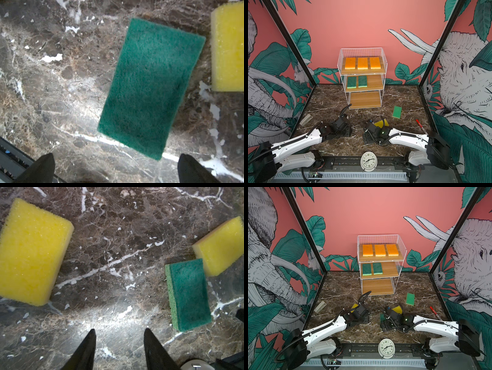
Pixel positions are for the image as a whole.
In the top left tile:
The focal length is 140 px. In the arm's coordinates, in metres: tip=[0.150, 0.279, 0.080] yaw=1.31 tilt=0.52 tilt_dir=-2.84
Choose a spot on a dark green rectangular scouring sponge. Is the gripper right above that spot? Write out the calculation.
Dark green rectangular scouring sponge: at (150, 87)
Where the gripper would land: (127, 133)
Offset right in the image ≈ 0.022 m
Offset up in the image ≈ 0.045 m
Image right, in the arm's axes = (cos(yaw), sin(yaw)) = (cos(1.31), sin(1.31)) = (0.258, 0.966)
Image up, in the arm's axes = (-sin(yaw), cos(yaw)) = (-0.966, 0.258)
Move = offset right · image right + offset up · image up = 0.022 · (0.258, 0.966) + 0.045 · (-0.966, 0.258) = (-0.038, 0.033) m
Target = tip + move = (0.150, 0.279) + (-0.038, 0.033) = (0.112, 0.312) m
Distance to move = √((-0.038)² + 0.033²) = 0.050 m
Lined up (within 0.02 m)? 0.050 ≥ 0.02, so no
